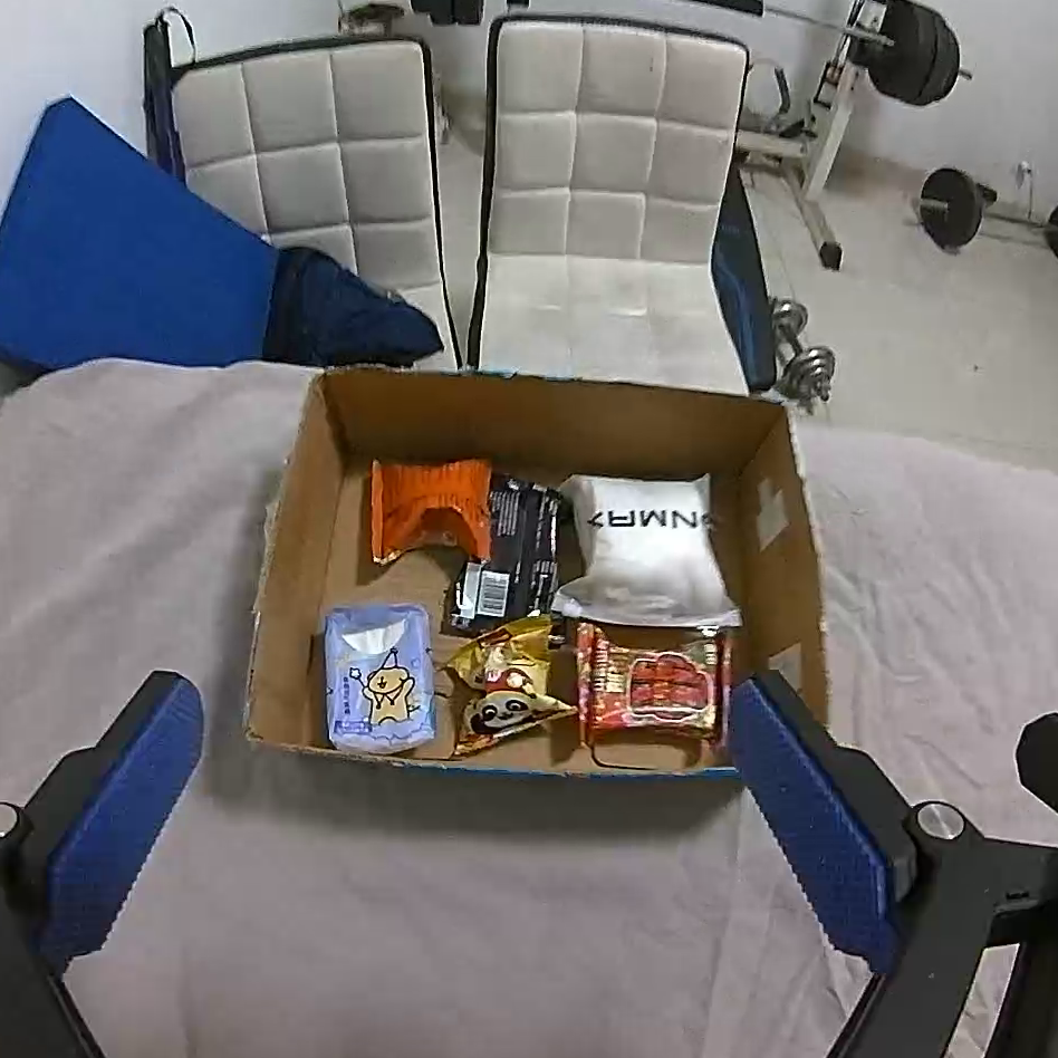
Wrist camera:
If the orange packet at column 427, row 507 slid into the white pouch, which way would the white pouch get knocked from the camera's view, left or right? -> right
If you stood facing the lens, would the red snack pack at column 655, row 693 be on your right compared to the orange packet at column 427, row 507? -> no
